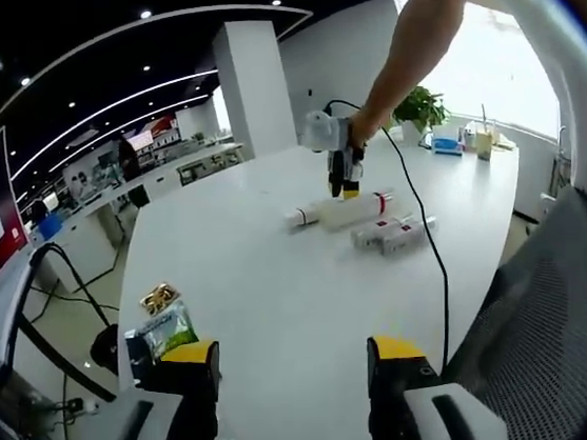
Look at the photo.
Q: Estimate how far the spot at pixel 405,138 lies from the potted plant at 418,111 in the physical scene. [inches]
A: 7.2 in.
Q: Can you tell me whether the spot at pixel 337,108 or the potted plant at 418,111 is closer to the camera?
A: The potted plant at 418,111.
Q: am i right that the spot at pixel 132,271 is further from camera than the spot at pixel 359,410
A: Yes.
